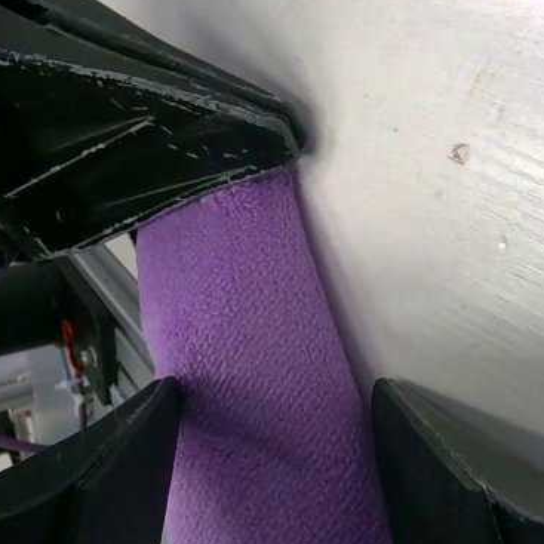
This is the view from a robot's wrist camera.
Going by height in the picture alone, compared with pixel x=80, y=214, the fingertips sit lower.
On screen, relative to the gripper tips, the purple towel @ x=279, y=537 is lower.
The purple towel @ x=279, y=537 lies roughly 3.5 centimeters from the fingertips.
